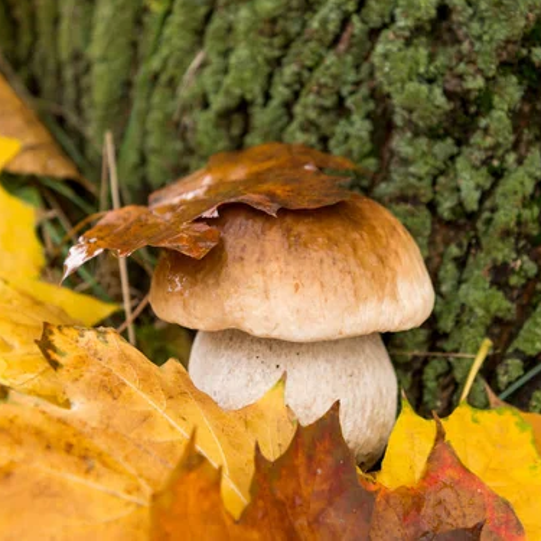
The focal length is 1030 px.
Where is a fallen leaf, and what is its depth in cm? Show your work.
Location: (215, 189)
Edges: (71, 250), (351, 163)
Size in the image = sqrt((351 - 71)^2 + (250 - 163)^2) = 293 px
Physical size ≈ 8.2 cm
Distance = focal length * physical size / size in the image = 1030 * 8.2 / 293 = 28.8 cm
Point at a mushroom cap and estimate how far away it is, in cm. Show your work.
Location: (300, 274)
Edges: (153, 283), (424, 269)
Size in the image = sqrt((424 - 153)^2 + (283 - 269)^2) = 271 px
Physical size ≈ 7.3 cm
Distance = focal length * physical size / size in the image = 1030 * 7.3 / 271 = 27.7 cm
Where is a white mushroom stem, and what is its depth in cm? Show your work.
Location: (306, 380)
Edges: (192, 352), (396, 403)
Size in the image = sqrt((396 - 192)^2 + (403 - 352)^2) = 210 px
Physical size ≈ 6.0 cm
Distance = focal length * physical size / size in the image = 1030 * 6.0 / 210 = 29.4 cm
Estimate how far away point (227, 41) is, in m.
0.356
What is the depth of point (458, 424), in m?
0.265
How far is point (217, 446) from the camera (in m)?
0.244
